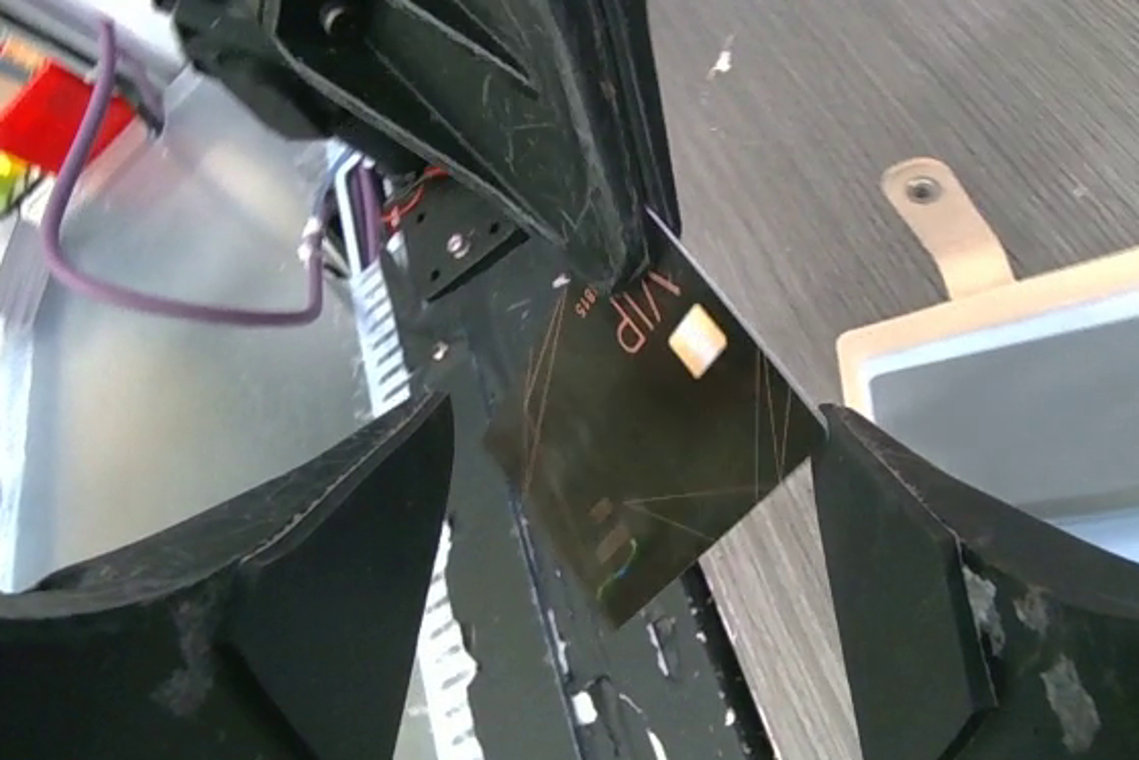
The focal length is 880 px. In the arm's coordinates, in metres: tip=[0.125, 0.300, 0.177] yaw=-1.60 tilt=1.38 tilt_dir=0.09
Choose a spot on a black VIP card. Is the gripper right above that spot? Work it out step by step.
Black VIP card: pixel (651, 430)
Going straight down, the gripper lands at: (657, 438)
Error right in the picture ≈ -0.001 m
Error up in the picture ≈ 0.002 m
Picture right, in the arm's axes = (cos(yaw), sin(yaw)) = (cos(-1.60), sin(-1.60)) = (-0.029, -1.000)
Picture up, in the arm's axes = (-sin(yaw), cos(yaw)) = (1.000, -0.029)
Move = error right · picture right + error up · picture up = -0.001 · (-0.029, -1.000) + 0.002 · (1.000, -0.029) = (0.002, 0.001) m
Goal = tip + move = (0.125, 0.300) + (0.002, 0.001) = (0.127, 0.301) m
Distance to move = √(0.002² + 0.001²) = 0.002 m
Lined up (within 0.02 m)? 0.002 < 0.02, so yes
